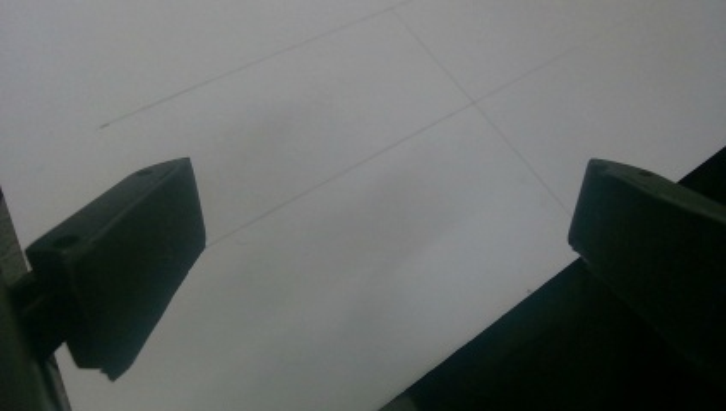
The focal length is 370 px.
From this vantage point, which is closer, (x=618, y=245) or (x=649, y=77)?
(x=618, y=245)

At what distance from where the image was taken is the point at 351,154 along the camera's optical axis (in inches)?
8.30

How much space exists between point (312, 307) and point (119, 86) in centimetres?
17.1

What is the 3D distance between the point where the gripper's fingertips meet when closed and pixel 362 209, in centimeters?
9.1

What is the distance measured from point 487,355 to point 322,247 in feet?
0.311

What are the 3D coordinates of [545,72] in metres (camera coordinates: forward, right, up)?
(0.247, 0.122, 0.089)

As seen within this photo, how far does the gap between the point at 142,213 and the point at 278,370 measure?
12.2 centimetres

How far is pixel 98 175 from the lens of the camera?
192 millimetres

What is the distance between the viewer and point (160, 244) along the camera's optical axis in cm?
7.1

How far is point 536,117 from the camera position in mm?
233

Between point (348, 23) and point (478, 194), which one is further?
point (348, 23)

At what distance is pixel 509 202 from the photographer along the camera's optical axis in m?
0.209

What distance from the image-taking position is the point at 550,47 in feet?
0.842

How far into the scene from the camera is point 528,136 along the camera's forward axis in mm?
227

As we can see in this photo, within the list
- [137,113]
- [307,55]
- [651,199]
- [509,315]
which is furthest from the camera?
[307,55]

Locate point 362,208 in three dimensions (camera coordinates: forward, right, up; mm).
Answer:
(199, -1, -1)

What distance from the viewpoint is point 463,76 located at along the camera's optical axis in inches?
9.46

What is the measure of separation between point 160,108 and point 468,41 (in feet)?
0.657

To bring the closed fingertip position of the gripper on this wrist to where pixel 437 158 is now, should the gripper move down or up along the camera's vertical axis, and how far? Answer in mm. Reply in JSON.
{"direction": "up", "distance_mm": 23}

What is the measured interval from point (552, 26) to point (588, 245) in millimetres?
242

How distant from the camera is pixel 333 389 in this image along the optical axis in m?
0.164

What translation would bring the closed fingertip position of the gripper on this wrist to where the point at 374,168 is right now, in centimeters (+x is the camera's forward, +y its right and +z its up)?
(10.1, 0.1, 1.6)

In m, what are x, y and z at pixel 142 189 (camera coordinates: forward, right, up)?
(0.069, -0.041, 0.003)

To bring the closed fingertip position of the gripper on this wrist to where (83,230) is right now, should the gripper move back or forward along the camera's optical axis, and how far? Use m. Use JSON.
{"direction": "back", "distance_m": 0.050}

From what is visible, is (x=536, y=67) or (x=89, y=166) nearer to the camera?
(x=89, y=166)

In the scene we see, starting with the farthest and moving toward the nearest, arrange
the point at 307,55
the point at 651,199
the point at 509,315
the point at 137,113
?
the point at 307,55 → the point at 137,113 → the point at 509,315 → the point at 651,199

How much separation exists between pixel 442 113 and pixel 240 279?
150mm
